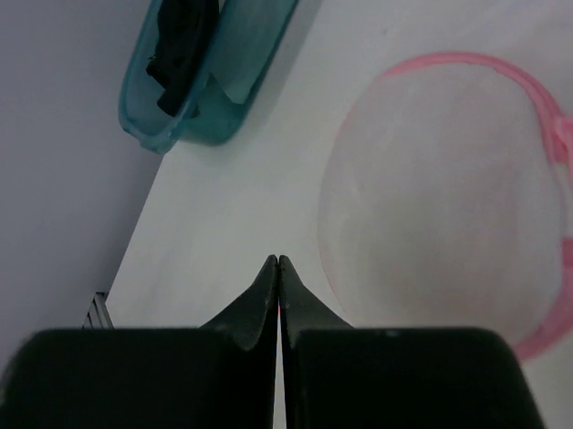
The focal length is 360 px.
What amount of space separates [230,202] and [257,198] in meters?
0.047

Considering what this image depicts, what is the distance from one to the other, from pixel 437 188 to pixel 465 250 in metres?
0.045

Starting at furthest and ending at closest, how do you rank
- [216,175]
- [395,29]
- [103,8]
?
1. [103,8]
2. [216,175]
3. [395,29]

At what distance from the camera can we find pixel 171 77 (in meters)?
0.387

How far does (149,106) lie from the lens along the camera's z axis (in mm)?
496

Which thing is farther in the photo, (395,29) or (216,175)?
(216,175)

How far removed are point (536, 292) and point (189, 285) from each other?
34.9 centimetres

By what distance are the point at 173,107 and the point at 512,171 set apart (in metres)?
0.304

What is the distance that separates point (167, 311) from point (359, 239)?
0.965 feet

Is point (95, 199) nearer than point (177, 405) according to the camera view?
No

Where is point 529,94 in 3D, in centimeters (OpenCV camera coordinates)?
(14.3, -7.1, 20.8)

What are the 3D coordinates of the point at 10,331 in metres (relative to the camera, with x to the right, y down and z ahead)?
(-0.465, 0.198, 0.590)

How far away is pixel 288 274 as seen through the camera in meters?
0.120

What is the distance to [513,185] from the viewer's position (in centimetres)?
20.3

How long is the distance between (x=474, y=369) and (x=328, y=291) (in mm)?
255

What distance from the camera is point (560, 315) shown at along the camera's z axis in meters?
0.177

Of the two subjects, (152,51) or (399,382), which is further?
(152,51)

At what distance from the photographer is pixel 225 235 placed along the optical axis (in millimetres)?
395

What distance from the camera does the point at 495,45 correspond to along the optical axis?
9.01 inches

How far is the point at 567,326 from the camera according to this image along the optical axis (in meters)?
0.175

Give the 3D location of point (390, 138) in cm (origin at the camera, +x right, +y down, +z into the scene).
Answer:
(7.9, -5.7, 27.0)

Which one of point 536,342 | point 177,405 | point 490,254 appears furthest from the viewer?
point 490,254

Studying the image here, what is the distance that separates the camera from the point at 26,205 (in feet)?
1.730
